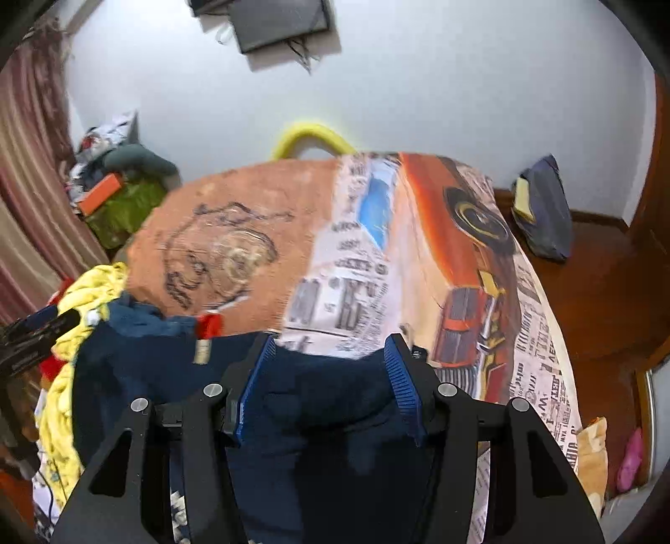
Length of the straight line joining the dark blue bag @ (544, 209) and the bedsheet @ (460, 268)?
About 0.973 m.

the depth at the bedsheet @ (460, 268)?
It's 0.340 m away.

Is the spot at pixel (434, 177) more than 1 m from where the picture was taken?
No.

Quick one: depth of the dark blue bag @ (544, 209)?
0.828 m.

In terms of depth, which comes first from the camera: the spot at pixel (343, 55) or the spot at pixel (144, 217)?
the spot at pixel (343, 55)

Kindly provide the distance between the spot at pixel (343, 55) and the spot at pixel (304, 70).
roughly 0.181 m

The spot at pixel (127, 163) is how far from the spot at pixel (449, 214)?
About 1.539 m apart.

